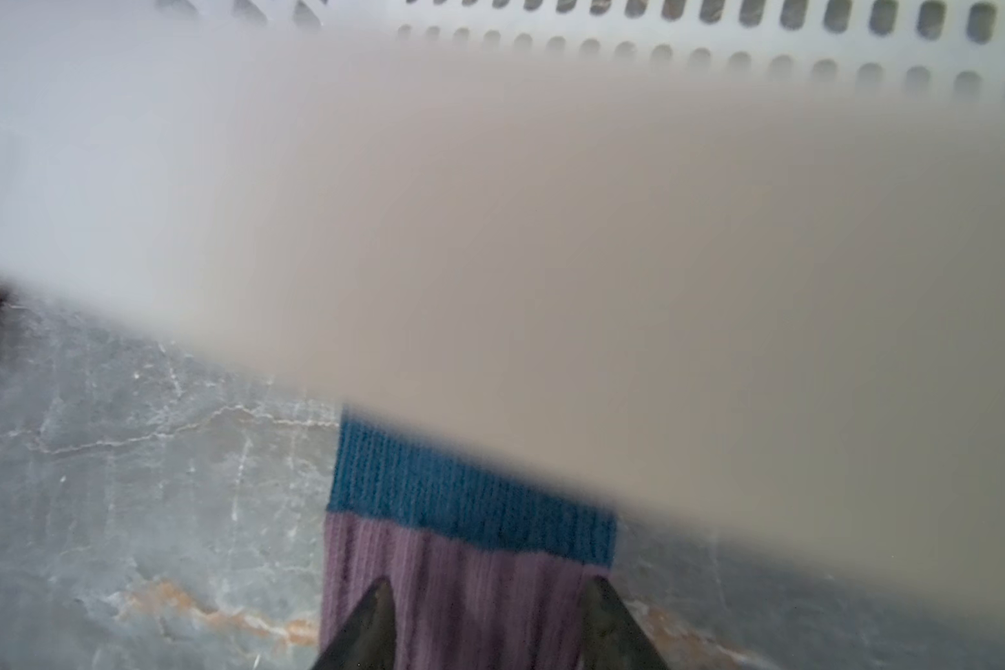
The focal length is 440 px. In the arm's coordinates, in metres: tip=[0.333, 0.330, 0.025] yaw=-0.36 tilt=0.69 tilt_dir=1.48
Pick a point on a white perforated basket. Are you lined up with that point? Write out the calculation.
White perforated basket: pixel (958, 39)
Going straight down, the gripper lands at: (498, 588)
Gap right in the image: about 0.111 m
Gap up in the image: about 0.120 m
Image right, in the arm's axes = (cos(yaw), sin(yaw)) = (cos(-0.36), sin(-0.36)) = (0.936, -0.352)
Image up, in the arm's axes = (-sin(yaw), cos(yaw)) = (0.352, 0.936)
Move = gap right * image right + gap up * image up = 0.111 * (0.936, -0.352) + 0.120 * (0.352, 0.936) = (0.146, 0.073) m
New position = tip + move = (0.333, 0.330) + (0.146, 0.073) = (0.479, 0.403) m
Distance to move = sqrt(0.146^2 + 0.073^2) = 0.163 m
Lined up (within 0.02 m)? 0.163 >= 0.02, so no
